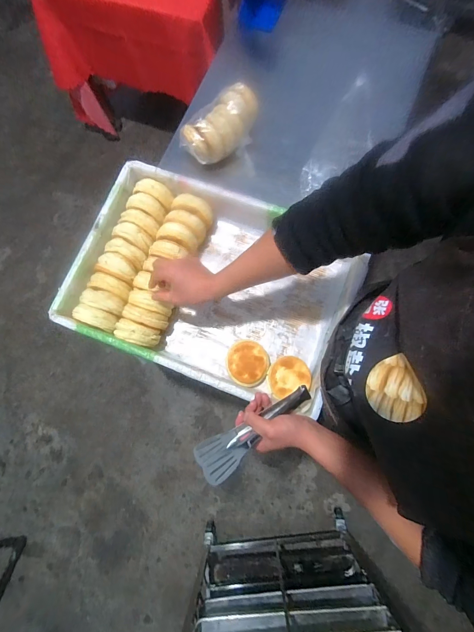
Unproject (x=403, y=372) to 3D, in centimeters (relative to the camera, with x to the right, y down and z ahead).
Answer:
(19.4, 6.6, 35.5)

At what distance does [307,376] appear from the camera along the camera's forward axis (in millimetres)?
665

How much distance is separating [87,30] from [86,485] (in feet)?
6.142

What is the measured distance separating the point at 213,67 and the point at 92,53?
2.362 feet

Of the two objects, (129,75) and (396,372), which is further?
(129,75)

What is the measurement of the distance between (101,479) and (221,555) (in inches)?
24.34

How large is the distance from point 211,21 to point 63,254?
127.0cm

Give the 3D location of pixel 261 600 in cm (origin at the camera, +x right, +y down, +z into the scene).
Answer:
(8.0, 94.1, 100.7)

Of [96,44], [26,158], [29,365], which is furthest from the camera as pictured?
[26,158]

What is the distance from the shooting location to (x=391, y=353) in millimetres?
375

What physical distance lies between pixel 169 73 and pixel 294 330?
130.1 centimetres

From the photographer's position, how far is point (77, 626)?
3.860 ft

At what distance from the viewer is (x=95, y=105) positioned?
160.6 centimetres

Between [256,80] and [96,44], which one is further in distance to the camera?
[96,44]

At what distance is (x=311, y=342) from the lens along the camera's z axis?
71.7 centimetres

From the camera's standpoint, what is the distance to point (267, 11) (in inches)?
34.97

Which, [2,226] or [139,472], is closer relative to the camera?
[139,472]

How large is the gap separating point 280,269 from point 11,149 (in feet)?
6.934

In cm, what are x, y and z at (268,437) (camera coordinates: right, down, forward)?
(5.3, 19.9, 50.1)

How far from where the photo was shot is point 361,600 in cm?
98.7

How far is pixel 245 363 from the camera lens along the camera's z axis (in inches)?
26.66

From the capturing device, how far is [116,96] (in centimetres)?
158.7

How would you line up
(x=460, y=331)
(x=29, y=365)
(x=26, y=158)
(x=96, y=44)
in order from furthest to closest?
1. (x=26, y=158)
2. (x=29, y=365)
3. (x=96, y=44)
4. (x=460, y=331)
